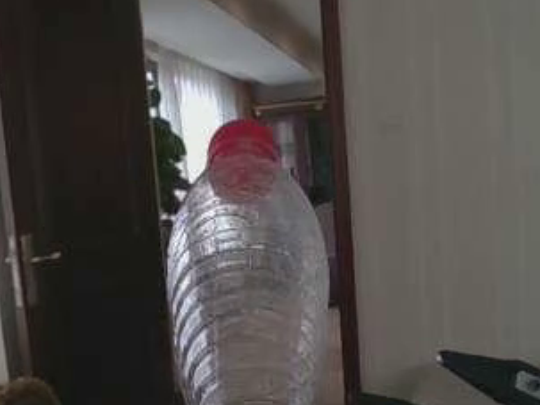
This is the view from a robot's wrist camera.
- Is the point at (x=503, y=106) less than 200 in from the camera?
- Yes.
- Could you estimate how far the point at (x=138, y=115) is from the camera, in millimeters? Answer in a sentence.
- Measured from the camera, the point at (x=138, y=115) is 2776 mm away.
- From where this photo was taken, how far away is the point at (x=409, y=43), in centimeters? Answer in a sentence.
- Along the camera's viewing axis, the point at (x=409, y=43) is 250.0 cm out.
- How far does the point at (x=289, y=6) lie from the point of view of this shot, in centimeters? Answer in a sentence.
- Relative to the camera, the point at (x=289, y=6) sits at a depth of 271.4 cm.
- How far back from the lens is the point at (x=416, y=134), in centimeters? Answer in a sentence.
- Relative to the camera, the point at (x=416, y=134) sits at a depth of 250.8 cm.
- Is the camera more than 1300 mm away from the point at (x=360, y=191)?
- Yes.
